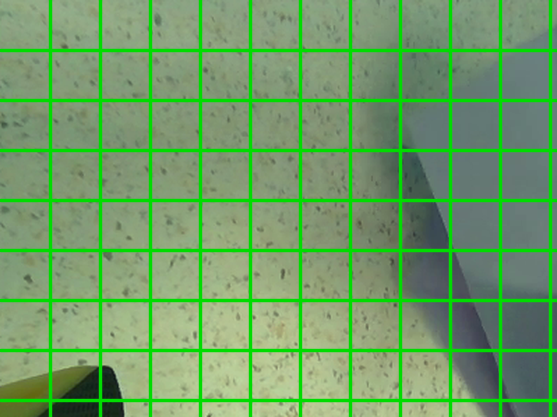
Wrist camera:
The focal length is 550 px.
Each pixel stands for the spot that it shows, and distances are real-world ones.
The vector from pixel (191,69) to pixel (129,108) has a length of 0.034 m.
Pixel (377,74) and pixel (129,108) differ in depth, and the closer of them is pixel (129,108).
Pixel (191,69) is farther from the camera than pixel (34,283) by 0.040 m.
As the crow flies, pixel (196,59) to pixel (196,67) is 0.004 m.
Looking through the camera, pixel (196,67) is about 0.247 m away.
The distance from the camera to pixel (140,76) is 0.236 m.
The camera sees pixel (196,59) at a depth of 0.247 m.
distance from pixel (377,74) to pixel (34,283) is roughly 0.190 m
